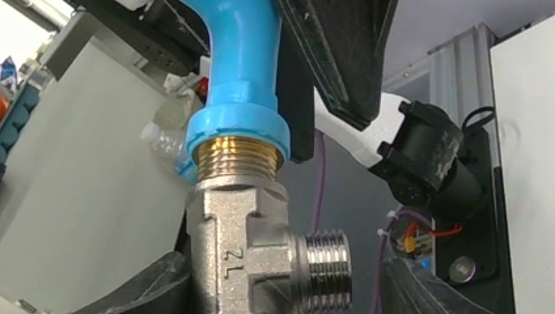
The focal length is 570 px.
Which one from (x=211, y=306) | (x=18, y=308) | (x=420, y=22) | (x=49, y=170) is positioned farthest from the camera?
(x=49, y=170)

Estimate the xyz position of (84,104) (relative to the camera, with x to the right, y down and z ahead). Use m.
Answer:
(-0.948, -0.257, 2.837)

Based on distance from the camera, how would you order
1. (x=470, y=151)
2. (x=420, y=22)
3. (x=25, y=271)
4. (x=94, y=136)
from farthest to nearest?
(x=94, y=136), (x=25, y=271), (x=420, y=22), (x=470, y=151)

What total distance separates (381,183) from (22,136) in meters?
2.204

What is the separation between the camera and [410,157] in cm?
52.8

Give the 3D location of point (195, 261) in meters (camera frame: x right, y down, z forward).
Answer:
(-0.019, 0.024, 0.131)

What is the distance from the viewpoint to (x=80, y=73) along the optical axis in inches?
113.86

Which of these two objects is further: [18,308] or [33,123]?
[33,123]

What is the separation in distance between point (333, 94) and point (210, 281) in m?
0.062

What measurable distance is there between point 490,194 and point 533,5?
30.1cm

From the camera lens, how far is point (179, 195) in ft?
10.019

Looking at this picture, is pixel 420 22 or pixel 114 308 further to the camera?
pixel 420 22

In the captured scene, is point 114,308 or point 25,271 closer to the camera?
point 114,308

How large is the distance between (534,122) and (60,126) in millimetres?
2456

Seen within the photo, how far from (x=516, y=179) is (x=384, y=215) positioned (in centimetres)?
17.6

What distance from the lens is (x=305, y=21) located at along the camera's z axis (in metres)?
0.156

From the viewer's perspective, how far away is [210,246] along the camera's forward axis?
0.424ft

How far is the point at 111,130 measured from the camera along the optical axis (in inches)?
113.80

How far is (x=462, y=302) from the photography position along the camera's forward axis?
99mm

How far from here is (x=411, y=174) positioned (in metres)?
0.529

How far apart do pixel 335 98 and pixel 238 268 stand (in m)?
0.057

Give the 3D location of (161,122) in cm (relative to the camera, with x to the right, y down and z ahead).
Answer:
(-61.6, -18.1, 306.6)

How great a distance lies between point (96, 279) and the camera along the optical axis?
252.1 cm
